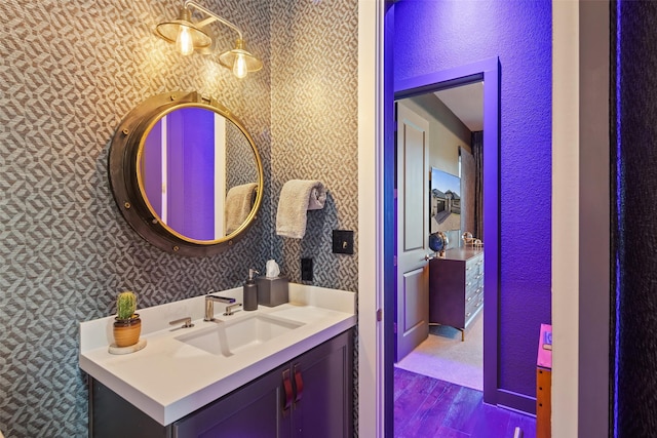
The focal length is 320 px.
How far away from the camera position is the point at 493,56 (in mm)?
2162

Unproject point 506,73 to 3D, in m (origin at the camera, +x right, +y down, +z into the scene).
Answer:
(1.18, -0.96, 2.13)

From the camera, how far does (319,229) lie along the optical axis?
5.18ft

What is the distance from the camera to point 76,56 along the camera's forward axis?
1.06m

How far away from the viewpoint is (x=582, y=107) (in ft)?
1.09

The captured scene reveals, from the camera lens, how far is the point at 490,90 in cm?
216

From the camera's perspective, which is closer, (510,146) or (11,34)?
(11,34)

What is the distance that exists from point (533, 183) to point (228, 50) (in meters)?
1.93

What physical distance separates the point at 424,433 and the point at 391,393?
62cm

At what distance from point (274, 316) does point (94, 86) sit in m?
1.10

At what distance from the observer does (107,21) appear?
1.13 metres

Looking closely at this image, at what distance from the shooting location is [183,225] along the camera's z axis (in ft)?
4.35

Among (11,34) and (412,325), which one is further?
(412,325)

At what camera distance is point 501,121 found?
2.16m

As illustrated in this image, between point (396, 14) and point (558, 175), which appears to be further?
point (396, 14)

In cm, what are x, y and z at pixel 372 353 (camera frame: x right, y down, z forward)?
(19, 59, 141)

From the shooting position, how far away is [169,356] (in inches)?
40.9

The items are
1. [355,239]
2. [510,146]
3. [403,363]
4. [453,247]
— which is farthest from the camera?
[453,247]

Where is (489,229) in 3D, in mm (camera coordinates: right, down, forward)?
(1078, 69, 2164)

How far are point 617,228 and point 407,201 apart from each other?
2587 mm

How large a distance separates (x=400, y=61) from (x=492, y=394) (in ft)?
8.17

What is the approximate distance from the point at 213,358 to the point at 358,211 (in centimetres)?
81

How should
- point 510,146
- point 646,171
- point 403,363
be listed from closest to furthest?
point 646,171 < point 510,146 < point 403,363
